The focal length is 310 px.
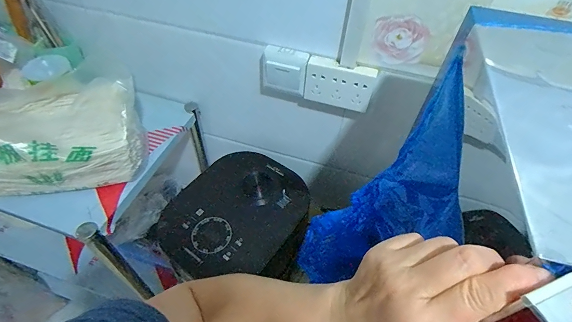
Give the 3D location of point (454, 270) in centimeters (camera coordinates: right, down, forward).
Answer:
(9.3, 6.0, 17.2)

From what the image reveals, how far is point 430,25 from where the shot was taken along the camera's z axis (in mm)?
485

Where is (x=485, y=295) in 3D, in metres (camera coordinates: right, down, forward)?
(0.102, 0.069, 0.162)

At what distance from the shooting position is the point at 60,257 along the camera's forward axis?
1.29 meters

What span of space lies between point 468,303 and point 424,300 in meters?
0.02

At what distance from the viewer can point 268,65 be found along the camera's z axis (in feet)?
1.95

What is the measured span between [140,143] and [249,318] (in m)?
0.47

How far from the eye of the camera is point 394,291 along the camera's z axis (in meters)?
0.18

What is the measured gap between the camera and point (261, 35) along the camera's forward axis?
1.11 m

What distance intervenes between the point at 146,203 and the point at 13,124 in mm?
456

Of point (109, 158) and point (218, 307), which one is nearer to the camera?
point (218, 307)

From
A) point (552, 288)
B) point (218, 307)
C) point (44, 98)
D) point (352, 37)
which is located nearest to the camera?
point (552, 288)

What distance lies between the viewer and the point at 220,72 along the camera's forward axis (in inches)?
35.61

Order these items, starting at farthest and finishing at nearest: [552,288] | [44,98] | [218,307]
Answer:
[44,98], [218,307], [552,288]

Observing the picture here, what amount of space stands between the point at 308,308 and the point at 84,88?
62.9cm

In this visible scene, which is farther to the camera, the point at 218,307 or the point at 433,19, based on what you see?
the point at 433,19

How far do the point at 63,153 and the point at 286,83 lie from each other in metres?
0.41

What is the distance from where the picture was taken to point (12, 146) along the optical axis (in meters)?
0.51

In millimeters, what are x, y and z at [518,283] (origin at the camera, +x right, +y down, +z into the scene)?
(117, 62, 158)

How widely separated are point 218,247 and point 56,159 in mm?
315

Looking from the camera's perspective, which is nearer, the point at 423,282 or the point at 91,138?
the point at 423,282

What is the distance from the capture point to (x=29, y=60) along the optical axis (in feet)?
2.30

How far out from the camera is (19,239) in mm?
1194
